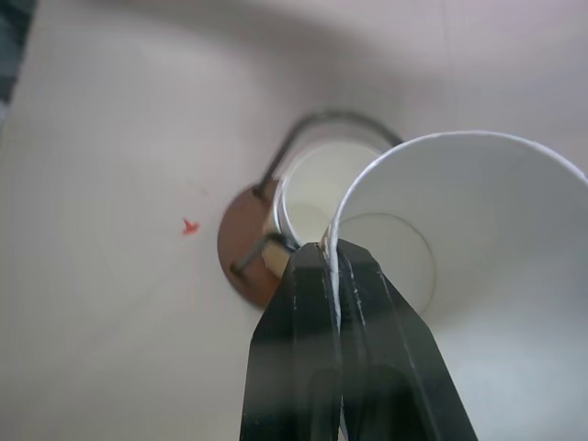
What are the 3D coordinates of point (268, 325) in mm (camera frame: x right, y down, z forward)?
(-4, 19, 65)

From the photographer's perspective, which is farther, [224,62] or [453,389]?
[224,62]

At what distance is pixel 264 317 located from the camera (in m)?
0.067

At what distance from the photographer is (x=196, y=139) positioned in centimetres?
29.2

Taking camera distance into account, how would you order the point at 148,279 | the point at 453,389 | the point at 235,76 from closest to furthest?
1. the point at 453,389
2. the point at 148,279
3. the point at 235,76

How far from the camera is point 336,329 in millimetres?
62

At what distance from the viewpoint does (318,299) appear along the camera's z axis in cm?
6.6

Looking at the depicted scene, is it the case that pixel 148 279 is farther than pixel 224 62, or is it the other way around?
pixel 224 62

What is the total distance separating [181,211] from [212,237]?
3.0cm

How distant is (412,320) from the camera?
6.5cm

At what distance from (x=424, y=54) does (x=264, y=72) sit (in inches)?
7.94

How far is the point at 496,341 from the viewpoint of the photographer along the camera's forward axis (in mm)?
123

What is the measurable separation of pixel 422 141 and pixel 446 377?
5.1 cm

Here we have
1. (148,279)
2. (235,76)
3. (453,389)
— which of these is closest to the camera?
(453,389)

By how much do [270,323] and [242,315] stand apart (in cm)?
21.1

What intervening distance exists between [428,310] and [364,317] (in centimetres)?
9.7

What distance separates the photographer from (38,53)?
274mm

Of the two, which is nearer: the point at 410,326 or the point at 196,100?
the point at 410,326

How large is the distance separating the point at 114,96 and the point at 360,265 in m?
0.279

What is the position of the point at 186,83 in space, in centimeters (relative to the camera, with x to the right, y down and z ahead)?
(-8.7, -11.6, 30.4)

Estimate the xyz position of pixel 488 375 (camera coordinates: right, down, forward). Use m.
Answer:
(0.066, 0.051, 0.118)

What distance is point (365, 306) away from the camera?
2.57 inches

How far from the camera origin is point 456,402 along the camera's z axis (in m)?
0.056
